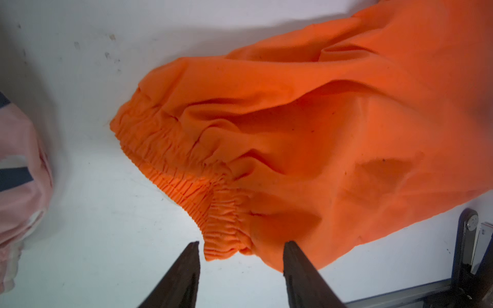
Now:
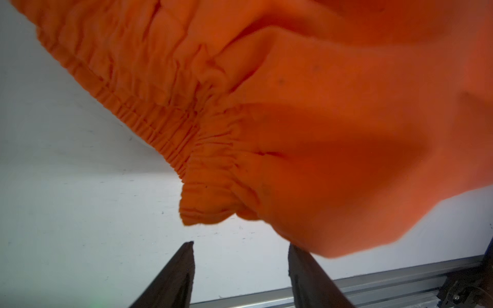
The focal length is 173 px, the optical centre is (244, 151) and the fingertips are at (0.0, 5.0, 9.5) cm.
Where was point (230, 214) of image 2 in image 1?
[235, 252]
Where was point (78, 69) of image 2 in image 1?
[141, 164]
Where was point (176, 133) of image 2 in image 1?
[197, 196]
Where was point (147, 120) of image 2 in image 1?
[179, 190]
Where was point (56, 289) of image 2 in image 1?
out of view
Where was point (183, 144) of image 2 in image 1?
[201, 204]
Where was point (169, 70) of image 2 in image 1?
[199, 167]
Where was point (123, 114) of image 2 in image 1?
[164, 186]
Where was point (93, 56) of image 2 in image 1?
[154, 159]
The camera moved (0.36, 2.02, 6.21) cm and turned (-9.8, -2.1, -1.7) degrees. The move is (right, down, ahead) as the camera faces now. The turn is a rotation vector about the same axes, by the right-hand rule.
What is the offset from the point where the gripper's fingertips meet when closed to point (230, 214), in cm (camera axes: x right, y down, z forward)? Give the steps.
In image 1: (235, 252)
Lens distortion: small, but non-square pixels can throw off triangulation
Depth ≈ 8.0 cm
Right of the camera ≈ -0.6 cm
Down from the camera ≈ 2.7 cm
From the fingertips = (right, down, depth) - fingertips = (-0.6, 2.7, 8.0) - (0.0, 5.0, 9.5) = (-0.6, -2.3, -1.5) cm
If I closed now, would that point be between the fingertips? no
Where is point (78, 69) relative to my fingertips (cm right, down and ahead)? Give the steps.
In image 1: (141, 164)
Lens distortion: small
With the camera's turn undone = (141, 164) rotated by (9.8, 2.1, 1.7) degrees = (149, 131)
Disparity in x = 149 - 78 = 71 px
Pixels from centre = 149 - 244 = -95 px
Depth = (focal length · move right - pixels from centre · move ahead) / disparity = (173 · 0.36 - (-95) · 6.21) / 71 = (62.28 - (-589.95)) / 71 = 652.23 / 71 = 9.2 cm
Right of the camera ≈ -8.9 cm
Down from the camera ≈ -4.1 cm
From the fingertips = (right, down, depth) - fingertips = (-8.9, -4.1, 9.2) - (0.0, 5.0, 9.5) = (-8.9, -9.1, -0.3) cm
If I closed now, would that point be between the fingertips? no
